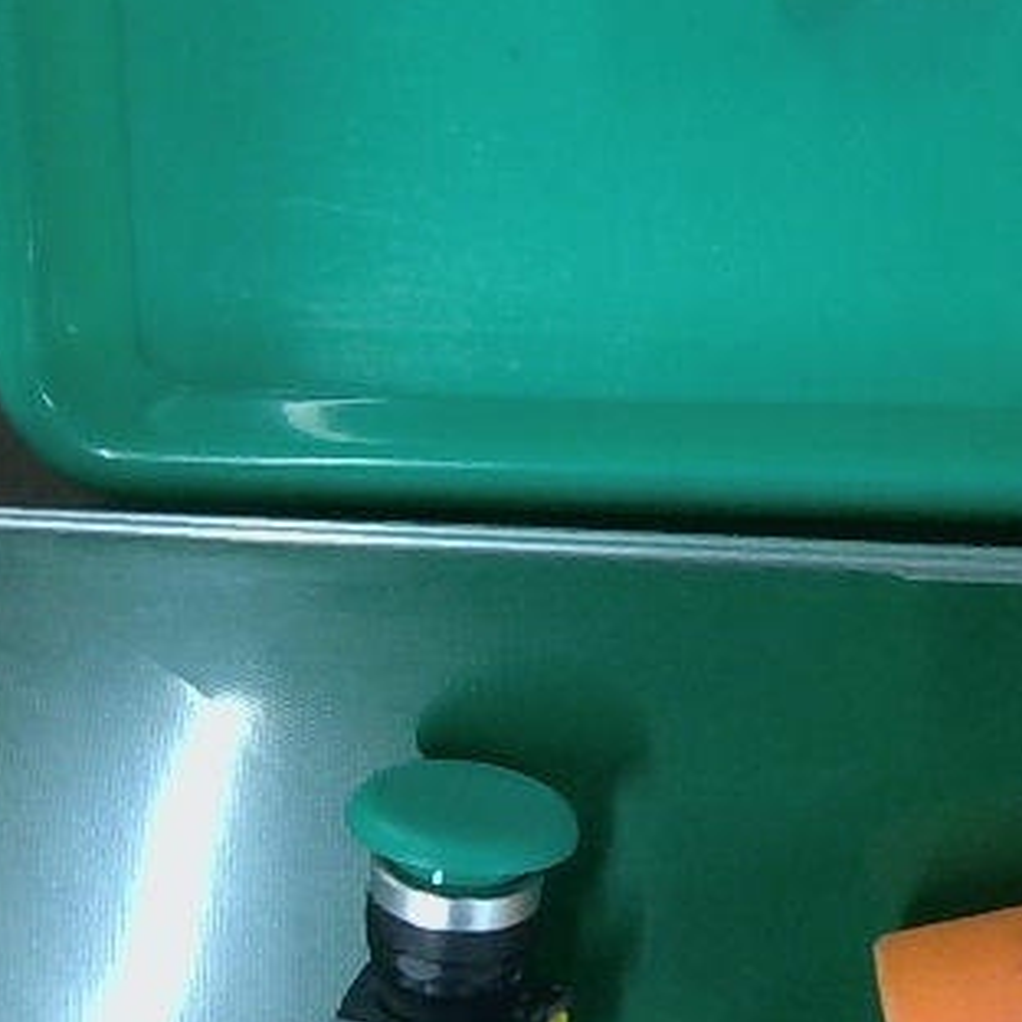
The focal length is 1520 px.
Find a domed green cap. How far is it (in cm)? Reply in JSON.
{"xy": [473, 827], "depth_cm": 25.3}
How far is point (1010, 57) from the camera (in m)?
0.301
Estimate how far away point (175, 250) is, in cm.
32.1
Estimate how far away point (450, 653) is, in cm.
26.6
